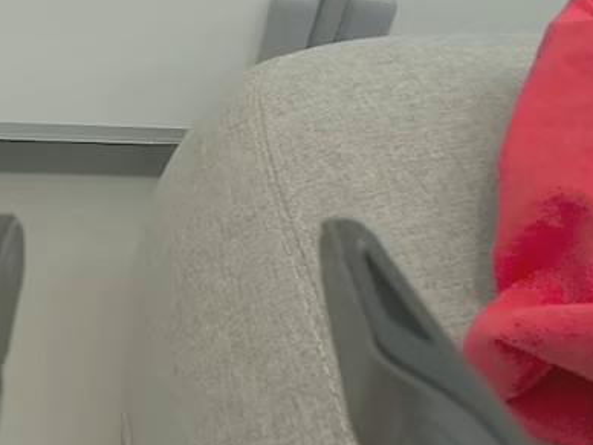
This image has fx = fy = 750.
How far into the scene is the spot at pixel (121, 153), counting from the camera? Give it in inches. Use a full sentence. Measured from the camera, the spot at pixel (121, 153) is 30.2 inches away.
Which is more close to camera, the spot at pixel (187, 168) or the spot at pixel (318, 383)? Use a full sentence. From the camera's viewpoint, the closer of the spot at pixel (187, 168) and the spot at pixel (318, 383) is the spot at pixel (318, 383).
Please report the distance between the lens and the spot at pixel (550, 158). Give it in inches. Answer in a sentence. The distance between the camera and the spot at pixel (550, 158) comes out to 9.1 inches.
